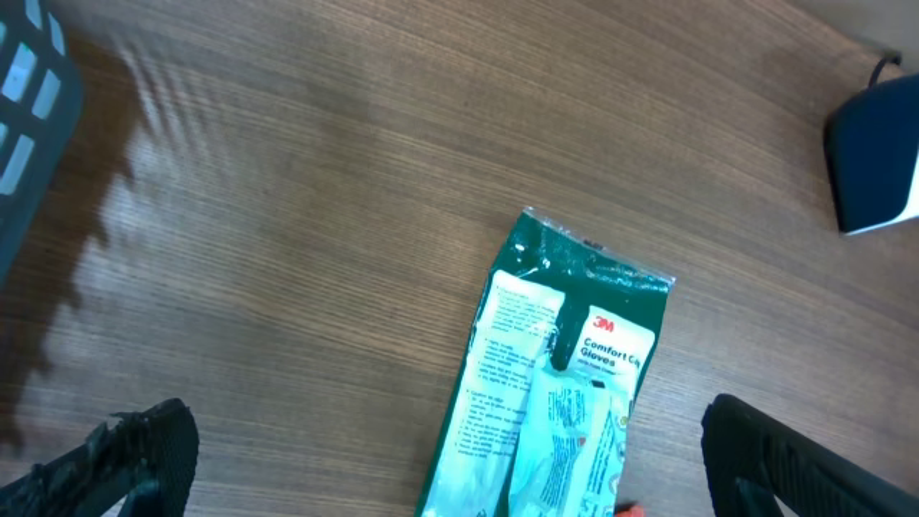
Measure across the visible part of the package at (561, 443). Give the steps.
Actual size ≈ 6.3 cm
Endpoints: (520, 436), (623, 455)
Size in the image = sqrt((623 - 520)^2 + (455 - 436)^2) = 105 px
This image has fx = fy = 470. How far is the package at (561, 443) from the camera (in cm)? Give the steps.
Distance = focal length * actual size / size in the image = 470 * 6.3 / 105 = 28.2 cm
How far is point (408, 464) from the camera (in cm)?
29.0
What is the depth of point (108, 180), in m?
0.255
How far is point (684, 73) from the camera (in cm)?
36.7
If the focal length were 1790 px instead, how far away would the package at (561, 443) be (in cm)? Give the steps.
Distance = focal length * actual size / size in the image = 1790 * 6.3 / 105 = 107.4 cm
